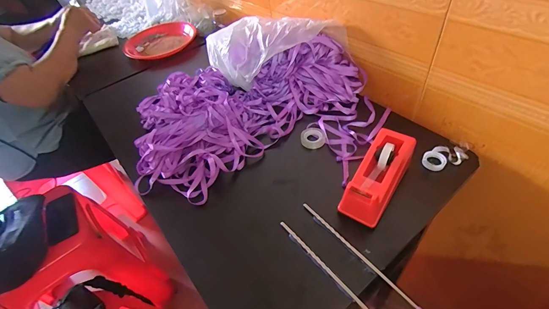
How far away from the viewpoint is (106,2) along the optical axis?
4.968 ft

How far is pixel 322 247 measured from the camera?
1.397ft

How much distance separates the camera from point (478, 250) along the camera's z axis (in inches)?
26.70

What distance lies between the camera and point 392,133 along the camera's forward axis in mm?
477

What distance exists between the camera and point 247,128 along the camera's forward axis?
61.3cm

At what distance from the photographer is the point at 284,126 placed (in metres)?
0.62

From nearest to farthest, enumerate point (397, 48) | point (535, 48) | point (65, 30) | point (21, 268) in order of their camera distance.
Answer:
1. point (535, 48)
2. point (397, 48)
3. point (21, 268)
4. point (65, 30)

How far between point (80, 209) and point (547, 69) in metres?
1.15

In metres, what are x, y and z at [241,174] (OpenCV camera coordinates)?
(-0.063, 0.038, 0.556)

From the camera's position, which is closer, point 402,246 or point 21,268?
point 402,246

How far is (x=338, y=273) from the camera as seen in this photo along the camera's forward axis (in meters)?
0.40

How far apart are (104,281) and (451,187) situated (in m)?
0.84

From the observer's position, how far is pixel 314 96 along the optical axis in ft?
2.16

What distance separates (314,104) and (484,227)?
1.509 feet

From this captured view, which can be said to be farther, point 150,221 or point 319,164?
point 150,221

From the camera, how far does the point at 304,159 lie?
1.854ft

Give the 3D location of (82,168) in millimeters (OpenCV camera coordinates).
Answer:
(-752, 55, 1140)

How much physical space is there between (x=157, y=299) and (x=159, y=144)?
85.7 centimetres

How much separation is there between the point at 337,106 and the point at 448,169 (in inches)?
9.62

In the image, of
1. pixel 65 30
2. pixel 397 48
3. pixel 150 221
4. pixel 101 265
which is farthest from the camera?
pixel 150 221

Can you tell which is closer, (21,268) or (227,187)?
(227,187)

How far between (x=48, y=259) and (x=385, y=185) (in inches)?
35.34

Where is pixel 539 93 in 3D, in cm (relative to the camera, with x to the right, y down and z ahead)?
(38.8, -8.9, 42.6)
